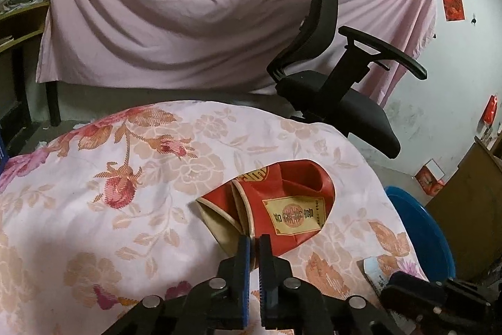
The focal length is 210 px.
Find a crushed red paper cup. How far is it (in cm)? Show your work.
Pixel: (285, 200)
Edge pixels: (252, 171), (292, 248)
Span in pixels = √((292 - 252)² + (248 - 171)²) = 87 px
Actual span ≈ 6.2 cm
Distance from the camera = focal length × actual span / span in pixels = 210 × 6.2 / 87 = 15.0 cm
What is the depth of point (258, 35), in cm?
72.3
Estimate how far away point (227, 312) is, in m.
0.065
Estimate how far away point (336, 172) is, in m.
0.224
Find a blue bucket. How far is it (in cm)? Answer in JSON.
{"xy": [428, 240], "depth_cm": 36.8}
